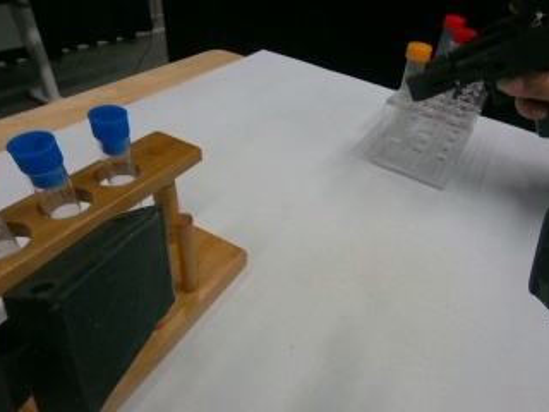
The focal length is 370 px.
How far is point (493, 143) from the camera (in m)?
0.467
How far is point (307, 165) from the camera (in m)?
0.378
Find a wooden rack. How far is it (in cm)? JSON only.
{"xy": [208, 260], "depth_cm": 24.8}
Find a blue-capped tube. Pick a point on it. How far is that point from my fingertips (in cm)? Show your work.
Where the fingertips would meet: pixel (347, 231), depth ≈ 11.4 cm
Blue-capped tube: pixel (33, 150), depth ≈ 14.7 cm
Ahead = object depth − fingertip depth = 14.7 − 11.4 = 3.3 cm
Right of the fingertips ≈ -12.2 cm
Down from the fingertips ≈ -3.0 cm
Distance = √(ahead² + right² + down²) = √(3.3² + (-12.2)² + (-3.0)²) = 13.0 cm
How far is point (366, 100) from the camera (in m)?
0.523
